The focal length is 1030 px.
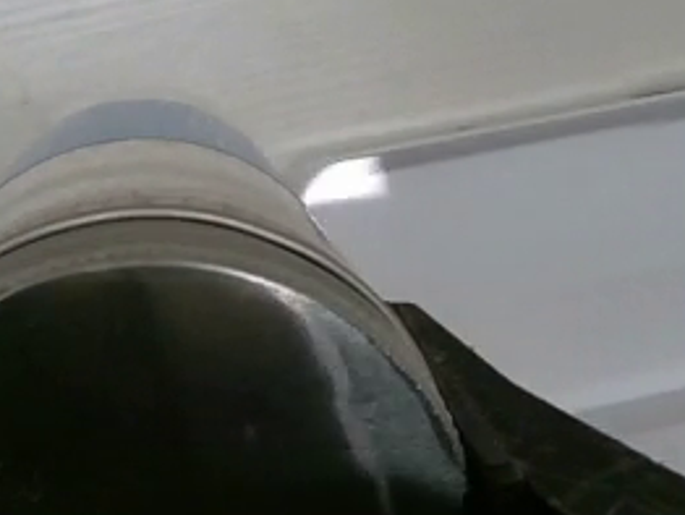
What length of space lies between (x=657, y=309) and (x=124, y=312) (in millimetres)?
309

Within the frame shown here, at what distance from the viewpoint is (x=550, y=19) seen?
1.152 feet

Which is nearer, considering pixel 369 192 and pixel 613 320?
pixel 369 192

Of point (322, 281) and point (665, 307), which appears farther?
point (665, 307)

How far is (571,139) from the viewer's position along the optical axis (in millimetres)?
353

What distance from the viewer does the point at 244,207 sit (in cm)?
10.8

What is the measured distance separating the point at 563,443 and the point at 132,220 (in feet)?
0.143

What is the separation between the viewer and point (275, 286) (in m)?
0.085

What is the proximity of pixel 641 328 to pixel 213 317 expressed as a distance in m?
0.302

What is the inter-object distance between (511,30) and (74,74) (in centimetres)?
14.5

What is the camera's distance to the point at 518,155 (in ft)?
1.144

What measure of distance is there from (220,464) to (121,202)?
0.096 feet

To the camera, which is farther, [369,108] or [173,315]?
[369,108]

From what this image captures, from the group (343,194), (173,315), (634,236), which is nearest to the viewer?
(173,315)

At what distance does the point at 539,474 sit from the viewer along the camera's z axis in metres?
0.088

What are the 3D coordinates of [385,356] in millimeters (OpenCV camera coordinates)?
(3, 8, 89)

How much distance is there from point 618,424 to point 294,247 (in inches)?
11.43

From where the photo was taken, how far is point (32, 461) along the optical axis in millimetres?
82

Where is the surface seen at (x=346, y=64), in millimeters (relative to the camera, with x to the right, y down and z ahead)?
(1, -63, 334)

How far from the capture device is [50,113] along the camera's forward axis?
310mm

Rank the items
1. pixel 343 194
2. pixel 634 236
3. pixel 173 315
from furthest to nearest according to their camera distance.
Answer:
pixel 634 236, pixel 343 194, pixel 173 315

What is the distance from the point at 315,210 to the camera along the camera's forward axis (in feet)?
1.090

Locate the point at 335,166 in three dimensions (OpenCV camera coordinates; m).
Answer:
(-0.003, -0.030, 0.334)
